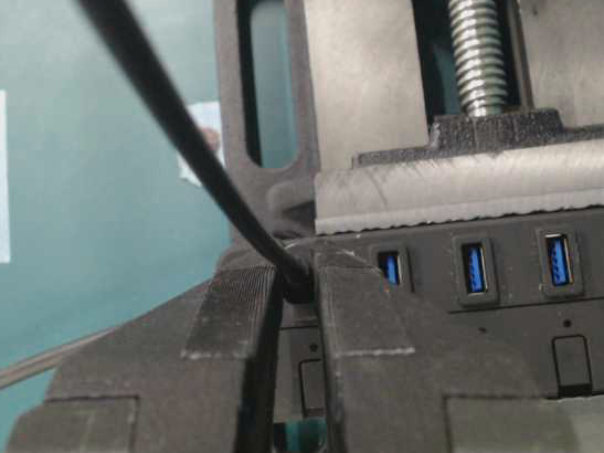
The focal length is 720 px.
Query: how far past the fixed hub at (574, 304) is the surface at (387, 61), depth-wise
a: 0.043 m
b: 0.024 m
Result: a
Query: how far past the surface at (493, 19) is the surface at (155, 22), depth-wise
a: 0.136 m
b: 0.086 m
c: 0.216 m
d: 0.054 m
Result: d
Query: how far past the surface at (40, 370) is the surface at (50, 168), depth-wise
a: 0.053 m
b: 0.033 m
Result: a
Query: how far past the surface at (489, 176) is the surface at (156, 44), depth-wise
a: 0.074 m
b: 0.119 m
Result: a
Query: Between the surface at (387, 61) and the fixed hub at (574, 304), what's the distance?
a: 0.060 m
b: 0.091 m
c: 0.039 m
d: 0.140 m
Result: b
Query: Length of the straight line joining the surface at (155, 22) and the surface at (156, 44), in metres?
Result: 0.008 m.
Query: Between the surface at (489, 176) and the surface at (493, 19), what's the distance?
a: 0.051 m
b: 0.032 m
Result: a
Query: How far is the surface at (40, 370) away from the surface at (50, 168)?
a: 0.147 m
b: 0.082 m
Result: b
